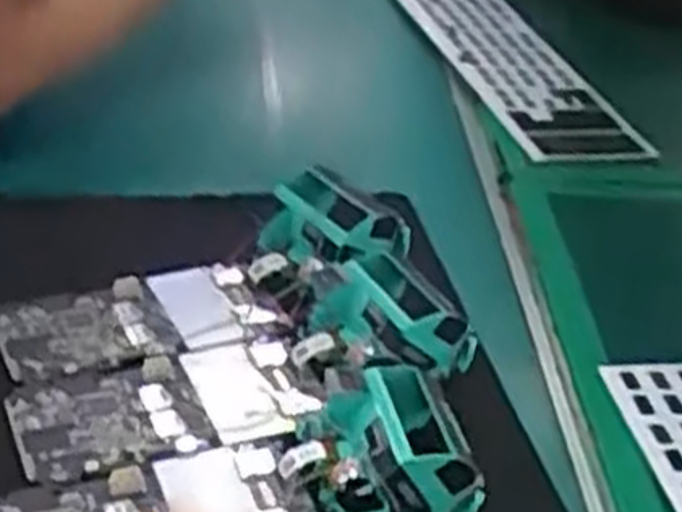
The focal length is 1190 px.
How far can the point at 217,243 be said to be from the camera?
2.034 feet

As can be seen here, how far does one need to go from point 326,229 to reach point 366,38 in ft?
1.407

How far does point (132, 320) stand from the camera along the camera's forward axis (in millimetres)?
574

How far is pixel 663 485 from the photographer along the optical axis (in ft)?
1.663

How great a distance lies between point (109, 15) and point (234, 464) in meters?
0.506

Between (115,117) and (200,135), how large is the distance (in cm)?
9.8

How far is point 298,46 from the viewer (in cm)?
102.5

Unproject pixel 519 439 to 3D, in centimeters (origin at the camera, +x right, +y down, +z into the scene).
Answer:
(8.0, 8.3, 53.4)

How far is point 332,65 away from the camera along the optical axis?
3.272 ft

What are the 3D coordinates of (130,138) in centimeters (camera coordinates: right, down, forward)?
(-19.5, -10.9, 112.7)

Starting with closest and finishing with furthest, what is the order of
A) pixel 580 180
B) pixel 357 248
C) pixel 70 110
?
pixel 357 248
pixel 580 180
pixel 70 110

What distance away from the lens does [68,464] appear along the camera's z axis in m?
0.487

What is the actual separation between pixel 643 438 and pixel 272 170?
0.560 m

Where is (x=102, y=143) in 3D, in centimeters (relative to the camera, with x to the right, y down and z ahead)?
(-22.3, -10.6, 114.1)

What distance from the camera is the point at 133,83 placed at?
1126mm

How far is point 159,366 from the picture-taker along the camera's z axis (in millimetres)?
544

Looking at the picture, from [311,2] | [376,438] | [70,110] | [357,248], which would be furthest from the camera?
[70,110]

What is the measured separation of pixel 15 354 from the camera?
0.546 meters

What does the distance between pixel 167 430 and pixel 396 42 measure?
545 millimetres

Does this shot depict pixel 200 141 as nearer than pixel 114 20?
No

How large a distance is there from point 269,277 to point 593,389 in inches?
6.68

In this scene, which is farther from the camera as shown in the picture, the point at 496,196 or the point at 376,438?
the point at 496,196

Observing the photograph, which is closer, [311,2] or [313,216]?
[313,216]
